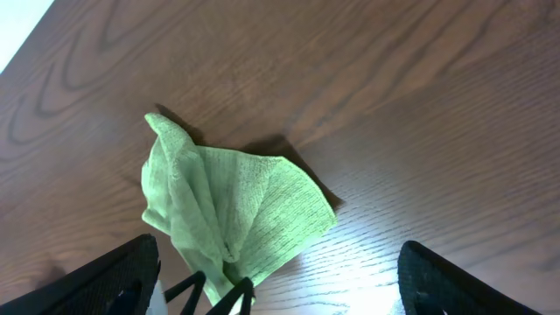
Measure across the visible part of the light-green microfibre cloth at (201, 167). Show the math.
Real size ≈ 23.5 cm
Endpoints: (158, 114), (281, 265)
Size in pixels = √((281 − 158)² + (265 − 114)²) = 195 px
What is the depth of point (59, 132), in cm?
45.7
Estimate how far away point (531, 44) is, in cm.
20.6
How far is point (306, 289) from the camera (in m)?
0.32
